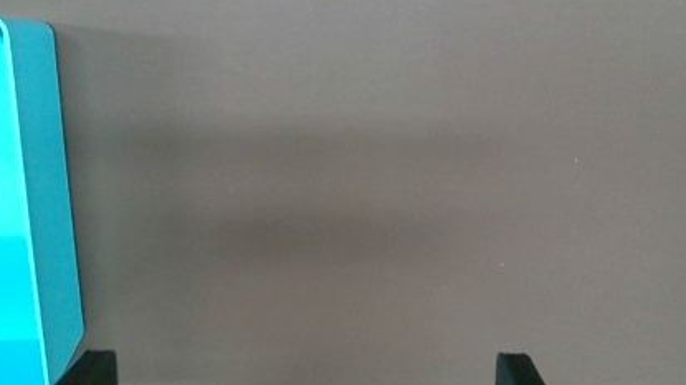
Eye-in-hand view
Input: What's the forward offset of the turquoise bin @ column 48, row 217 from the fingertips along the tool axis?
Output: Around 14.3 inches
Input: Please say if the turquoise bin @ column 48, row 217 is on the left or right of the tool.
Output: Left
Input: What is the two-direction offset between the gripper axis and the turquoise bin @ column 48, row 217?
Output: Left 9.5 inches, then down 1.9 inches
